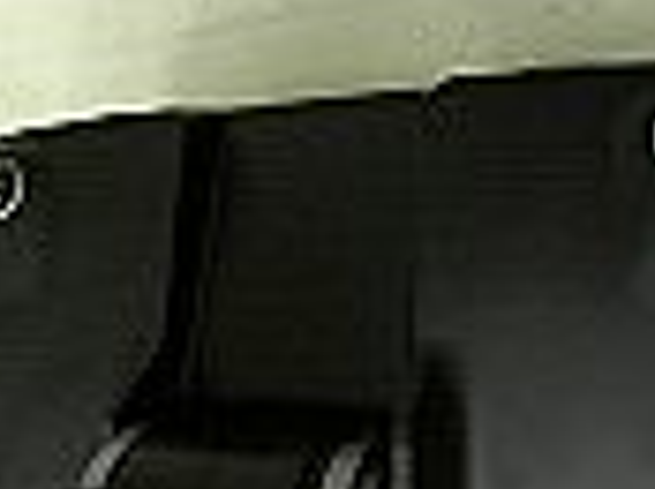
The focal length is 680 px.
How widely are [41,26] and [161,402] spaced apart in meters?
0.676

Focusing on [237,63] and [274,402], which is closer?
[274,402]

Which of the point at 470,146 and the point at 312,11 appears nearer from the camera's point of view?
the point at 470,146

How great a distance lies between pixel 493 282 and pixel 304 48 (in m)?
0.488

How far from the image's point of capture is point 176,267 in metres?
0.518

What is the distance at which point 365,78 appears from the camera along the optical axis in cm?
77.9

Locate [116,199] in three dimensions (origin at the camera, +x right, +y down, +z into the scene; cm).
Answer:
(-16.3, -3.5, 54.8)

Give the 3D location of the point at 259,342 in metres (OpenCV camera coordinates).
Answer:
(-0.049, 0.072, 0.503)

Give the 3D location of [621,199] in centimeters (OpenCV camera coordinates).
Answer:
(17.7, -2.7, 39.7)

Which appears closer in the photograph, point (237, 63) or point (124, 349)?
point (124, 349)

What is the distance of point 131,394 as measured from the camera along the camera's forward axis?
0.495 m

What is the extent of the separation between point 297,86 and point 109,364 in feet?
1.384

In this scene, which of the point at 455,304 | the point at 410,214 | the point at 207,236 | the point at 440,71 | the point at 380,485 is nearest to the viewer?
the point at 380,485

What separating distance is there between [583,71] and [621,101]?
0.102 feet

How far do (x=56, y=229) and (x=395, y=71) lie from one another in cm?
39.9

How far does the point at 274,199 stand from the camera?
0.534 m

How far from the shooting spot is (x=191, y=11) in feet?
2.863

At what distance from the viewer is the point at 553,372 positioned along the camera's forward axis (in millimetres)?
394

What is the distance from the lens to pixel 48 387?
53.8 centimetres

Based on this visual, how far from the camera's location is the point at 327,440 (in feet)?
1.271

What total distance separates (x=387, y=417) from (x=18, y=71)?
2.574 feet

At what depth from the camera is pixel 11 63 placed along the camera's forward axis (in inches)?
38.56

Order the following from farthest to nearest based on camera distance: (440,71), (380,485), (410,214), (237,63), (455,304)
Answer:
1. (237,63)
2. (440,71)
3. (410,214)
4. (455,304)
5. (380,485)
